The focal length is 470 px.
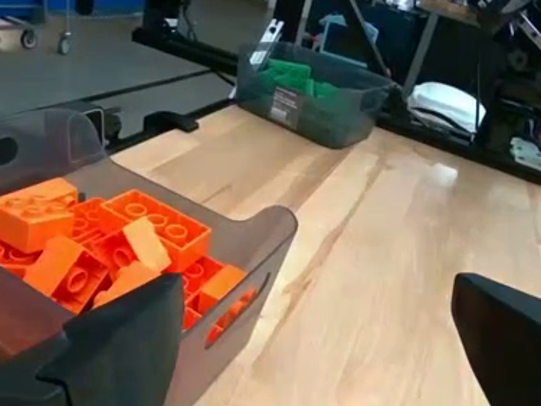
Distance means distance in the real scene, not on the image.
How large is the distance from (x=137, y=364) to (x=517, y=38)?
56.1 cm

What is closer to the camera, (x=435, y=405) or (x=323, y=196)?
(x=435, y=405)

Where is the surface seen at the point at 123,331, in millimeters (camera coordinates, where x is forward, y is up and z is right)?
(73, -20, -23)

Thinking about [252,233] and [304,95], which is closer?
[252,233]

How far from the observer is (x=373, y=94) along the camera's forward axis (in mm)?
608

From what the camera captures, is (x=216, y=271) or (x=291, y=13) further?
(x=291, y=13)

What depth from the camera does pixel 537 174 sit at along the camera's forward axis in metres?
0.67

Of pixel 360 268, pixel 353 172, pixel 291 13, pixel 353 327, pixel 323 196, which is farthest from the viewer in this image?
pixel 291 13

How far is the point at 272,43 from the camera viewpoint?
680mm

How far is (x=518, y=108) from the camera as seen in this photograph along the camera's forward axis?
660 millimetres

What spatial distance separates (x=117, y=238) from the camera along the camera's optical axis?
0.28 meters

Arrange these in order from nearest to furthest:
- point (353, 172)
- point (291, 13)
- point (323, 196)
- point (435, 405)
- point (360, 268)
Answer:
point (435, 405) → point (360, 268) → point (323, 196) → point (353, 172) → point (291, 13)

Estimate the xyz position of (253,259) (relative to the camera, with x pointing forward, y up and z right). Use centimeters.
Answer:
(28.8, -3.5, -1.0)

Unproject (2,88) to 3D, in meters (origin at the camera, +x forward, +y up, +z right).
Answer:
(2.723, 0.664, -1.560)

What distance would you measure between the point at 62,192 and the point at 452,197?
0.43 meters

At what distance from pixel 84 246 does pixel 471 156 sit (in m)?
0.60

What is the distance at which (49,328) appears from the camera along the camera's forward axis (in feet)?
0.63

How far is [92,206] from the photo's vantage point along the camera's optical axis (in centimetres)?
30.1

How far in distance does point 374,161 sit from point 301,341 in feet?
1.14

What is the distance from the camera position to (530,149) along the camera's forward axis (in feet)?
2.30

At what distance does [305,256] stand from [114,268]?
161 mm

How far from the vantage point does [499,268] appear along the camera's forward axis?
1.396 feet

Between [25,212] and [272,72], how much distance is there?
1.391 feet
